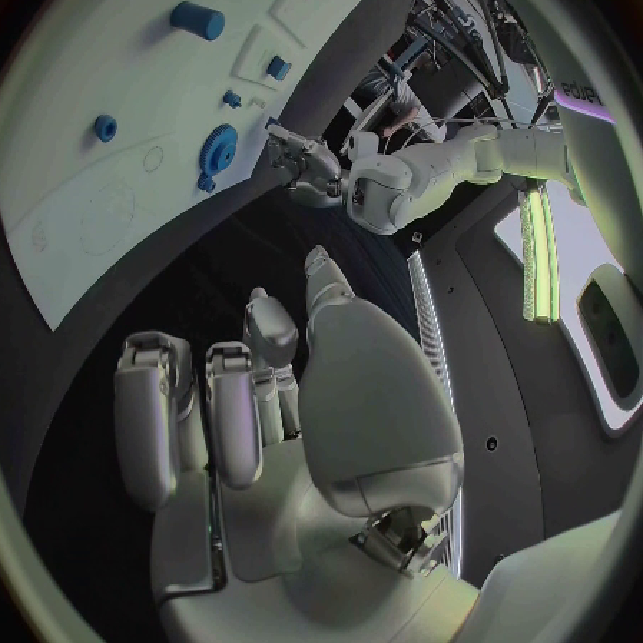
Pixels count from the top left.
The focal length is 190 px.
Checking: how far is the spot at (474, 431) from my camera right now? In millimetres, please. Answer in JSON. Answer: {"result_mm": 1084}
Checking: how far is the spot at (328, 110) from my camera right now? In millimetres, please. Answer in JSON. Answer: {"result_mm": 460}
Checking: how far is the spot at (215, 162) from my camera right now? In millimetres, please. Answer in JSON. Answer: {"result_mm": 191}
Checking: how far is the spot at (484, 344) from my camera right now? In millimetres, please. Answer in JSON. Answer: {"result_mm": 1329}
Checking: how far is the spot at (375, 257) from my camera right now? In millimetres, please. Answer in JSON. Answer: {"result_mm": 1977}
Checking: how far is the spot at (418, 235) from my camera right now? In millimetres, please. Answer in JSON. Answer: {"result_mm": 2735}
